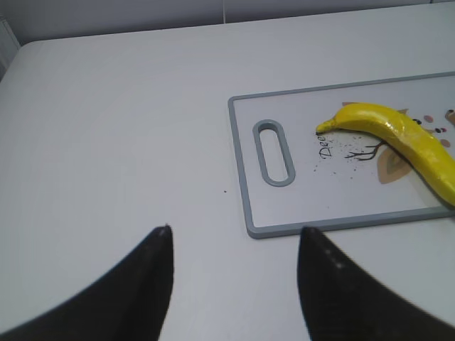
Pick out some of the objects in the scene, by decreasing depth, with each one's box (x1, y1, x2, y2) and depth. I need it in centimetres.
white cutting board: [229, 74, 455, 238], 40.3 cm
yellow banana: [316, 103, 455, 205], 39.3 cm

